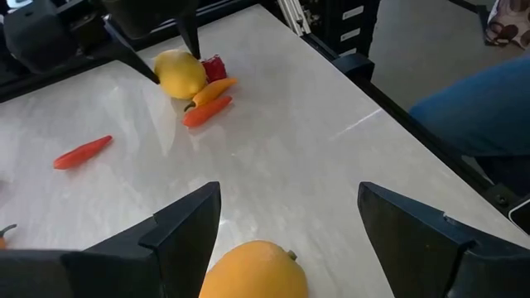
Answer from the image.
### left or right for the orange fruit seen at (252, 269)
Left.

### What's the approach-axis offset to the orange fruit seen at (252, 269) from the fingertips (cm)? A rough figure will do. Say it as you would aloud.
Two centimetres.

